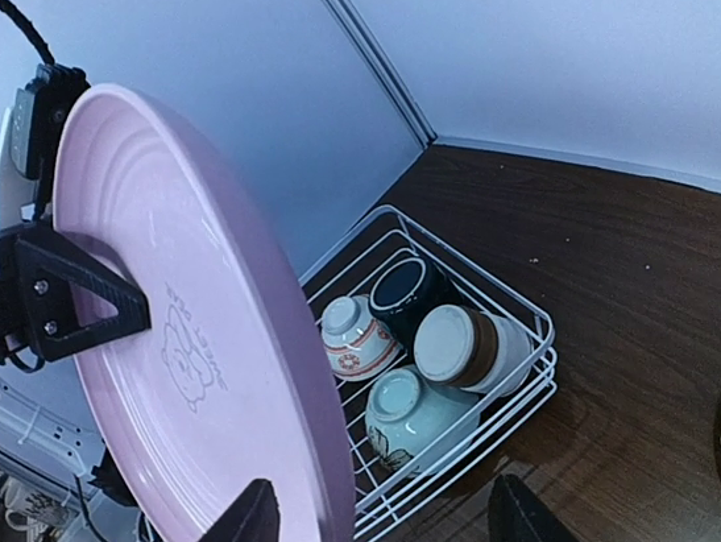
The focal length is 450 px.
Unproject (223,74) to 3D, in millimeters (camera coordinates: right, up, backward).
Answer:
(-218, 308, -637)

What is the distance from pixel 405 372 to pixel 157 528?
10.33 inches

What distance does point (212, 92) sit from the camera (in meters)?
0.637

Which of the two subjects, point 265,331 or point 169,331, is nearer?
point 265,331

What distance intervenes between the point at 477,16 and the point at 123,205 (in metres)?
0.555

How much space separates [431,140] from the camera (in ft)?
2.840

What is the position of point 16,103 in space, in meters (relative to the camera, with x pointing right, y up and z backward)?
(-0.163, 0.077, -0.158)

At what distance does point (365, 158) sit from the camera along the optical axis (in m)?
0.816

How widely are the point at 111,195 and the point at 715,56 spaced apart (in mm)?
513

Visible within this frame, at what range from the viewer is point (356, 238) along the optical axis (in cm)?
75.9

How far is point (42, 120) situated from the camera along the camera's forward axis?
0.163 meters

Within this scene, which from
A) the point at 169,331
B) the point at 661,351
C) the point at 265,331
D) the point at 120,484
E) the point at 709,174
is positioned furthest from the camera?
the point at 120,484

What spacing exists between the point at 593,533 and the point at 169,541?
311 mm

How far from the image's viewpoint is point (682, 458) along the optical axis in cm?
27.7

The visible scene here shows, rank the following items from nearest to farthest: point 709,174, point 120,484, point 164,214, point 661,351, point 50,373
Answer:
point 164,214, point 661,351, point 709,174, point 120,484, point 50,373

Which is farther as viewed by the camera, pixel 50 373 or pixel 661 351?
pixel 50 373

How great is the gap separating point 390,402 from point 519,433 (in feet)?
0.419

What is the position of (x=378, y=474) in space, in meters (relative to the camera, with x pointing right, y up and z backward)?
(0.018, -0.212, -0.435)

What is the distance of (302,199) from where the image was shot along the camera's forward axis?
76.7 centimetres

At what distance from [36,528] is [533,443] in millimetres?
1059

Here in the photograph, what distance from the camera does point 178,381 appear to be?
0.539 ft

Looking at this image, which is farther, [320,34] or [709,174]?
[320,34]

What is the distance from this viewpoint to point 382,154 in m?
0.833
